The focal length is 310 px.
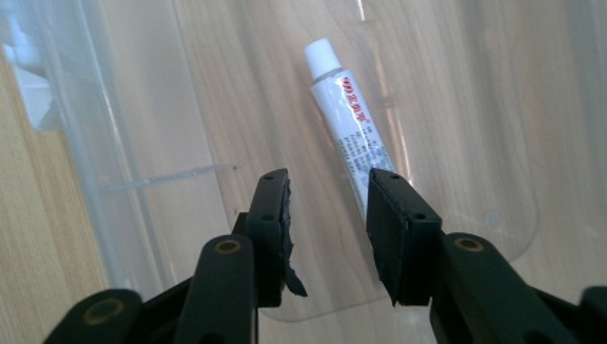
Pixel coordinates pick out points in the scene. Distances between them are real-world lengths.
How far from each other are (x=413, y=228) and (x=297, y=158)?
0.103 meters

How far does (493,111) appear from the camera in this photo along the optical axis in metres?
0.174

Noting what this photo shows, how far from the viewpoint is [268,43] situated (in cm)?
16.2

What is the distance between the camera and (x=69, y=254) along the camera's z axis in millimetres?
161

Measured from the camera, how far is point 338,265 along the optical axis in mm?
173

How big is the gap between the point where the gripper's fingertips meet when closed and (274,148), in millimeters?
62

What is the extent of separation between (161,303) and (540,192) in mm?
204

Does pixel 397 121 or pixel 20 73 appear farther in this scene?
pixel 397 121

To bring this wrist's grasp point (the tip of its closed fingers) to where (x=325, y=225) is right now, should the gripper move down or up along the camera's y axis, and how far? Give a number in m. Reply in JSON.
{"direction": "down", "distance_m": 0.023}

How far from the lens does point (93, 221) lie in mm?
161

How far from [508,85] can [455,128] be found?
0.039 metres

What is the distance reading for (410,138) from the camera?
17.1 cm

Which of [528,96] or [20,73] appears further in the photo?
[528,96]

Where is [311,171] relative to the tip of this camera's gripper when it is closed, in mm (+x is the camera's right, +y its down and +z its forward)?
(-4, -7, 56)

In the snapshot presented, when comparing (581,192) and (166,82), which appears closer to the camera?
(166,82)

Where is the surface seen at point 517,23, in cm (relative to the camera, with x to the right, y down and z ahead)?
(11.9, -8.2, 17.1)

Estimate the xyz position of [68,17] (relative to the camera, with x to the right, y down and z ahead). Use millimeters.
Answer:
(-117, -77, 154)

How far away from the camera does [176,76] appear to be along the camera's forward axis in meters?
0.160

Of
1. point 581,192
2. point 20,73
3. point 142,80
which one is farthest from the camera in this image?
point 581,192

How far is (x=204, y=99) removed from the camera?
0.531 feet

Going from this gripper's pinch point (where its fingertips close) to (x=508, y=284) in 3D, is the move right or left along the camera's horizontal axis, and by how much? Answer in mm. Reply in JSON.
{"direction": "right", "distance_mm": 29}

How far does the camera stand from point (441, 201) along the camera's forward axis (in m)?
0.175

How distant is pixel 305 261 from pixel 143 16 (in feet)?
0.501

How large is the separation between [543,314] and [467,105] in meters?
0.147

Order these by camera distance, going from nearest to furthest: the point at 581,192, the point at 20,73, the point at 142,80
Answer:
the point at 20,73 < the point at 142,80 < the point at 581,192

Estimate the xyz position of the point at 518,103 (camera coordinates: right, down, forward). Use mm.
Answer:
(122, -39, 175)

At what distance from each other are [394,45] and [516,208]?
11.7 centimetres
